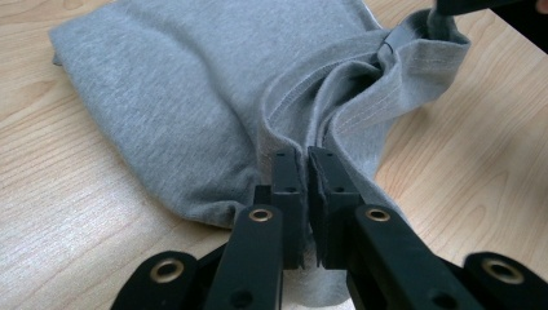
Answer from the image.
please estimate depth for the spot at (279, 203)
0.075 m
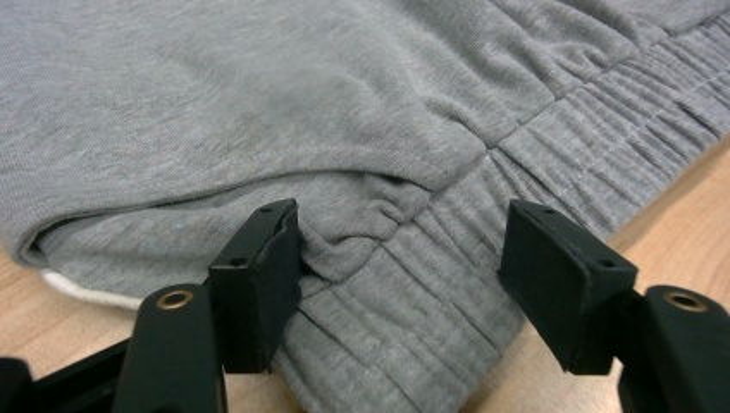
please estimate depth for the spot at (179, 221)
0.101 m
